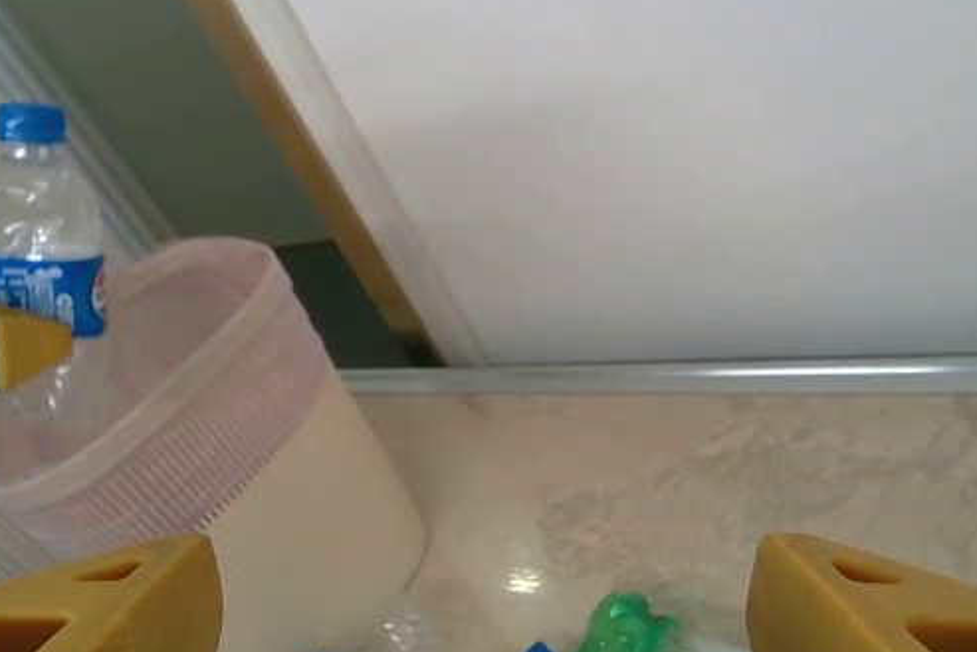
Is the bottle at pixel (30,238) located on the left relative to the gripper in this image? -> Yes.
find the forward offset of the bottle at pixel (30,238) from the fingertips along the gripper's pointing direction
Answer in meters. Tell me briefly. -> Looks like 0.275 meters.
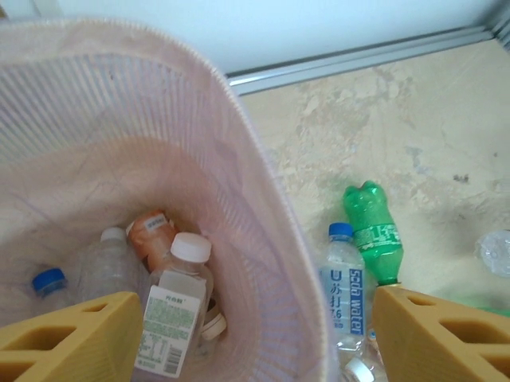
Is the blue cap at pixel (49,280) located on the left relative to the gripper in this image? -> Yes.
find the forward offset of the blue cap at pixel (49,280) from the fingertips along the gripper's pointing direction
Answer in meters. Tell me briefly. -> Looks like 0.205 meters.
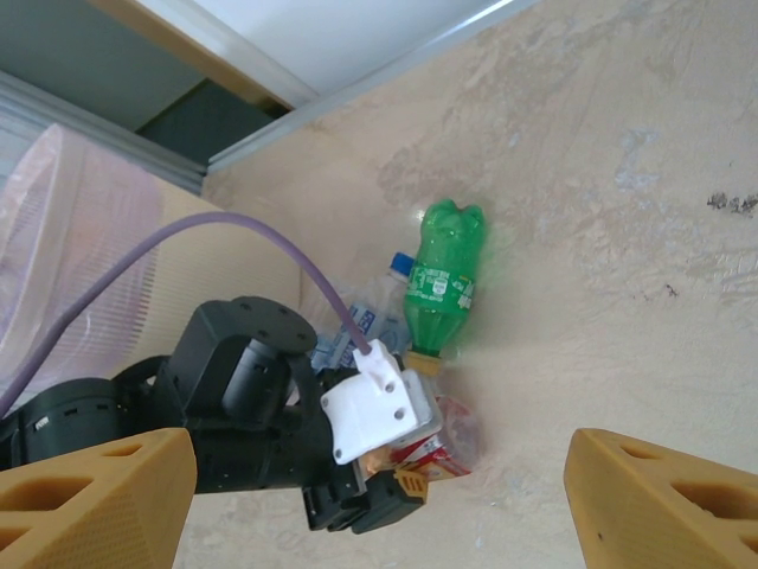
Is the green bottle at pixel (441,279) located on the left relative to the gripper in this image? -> No.
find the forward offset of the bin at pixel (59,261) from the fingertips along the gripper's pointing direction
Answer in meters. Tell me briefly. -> Looks like 0.275 meters.
